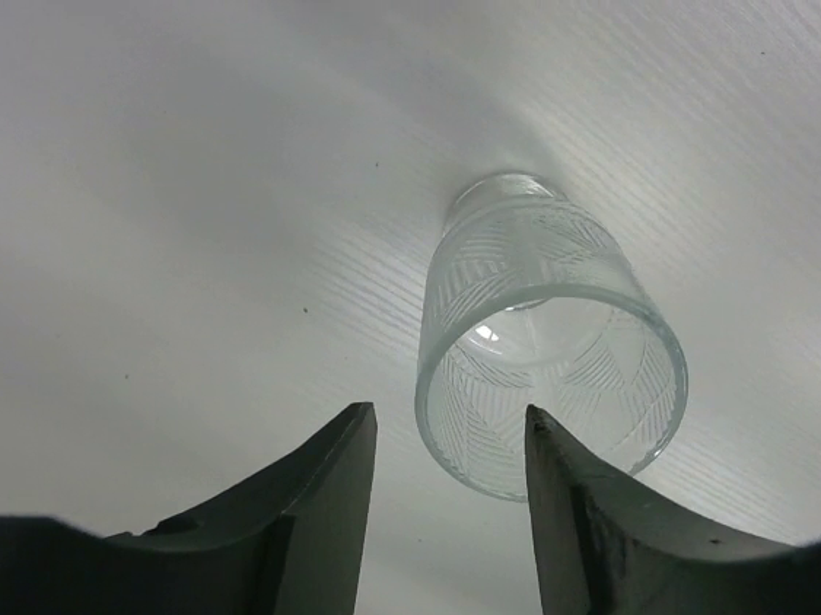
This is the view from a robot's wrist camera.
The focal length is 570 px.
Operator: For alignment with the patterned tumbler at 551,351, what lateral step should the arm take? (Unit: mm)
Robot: right: 49
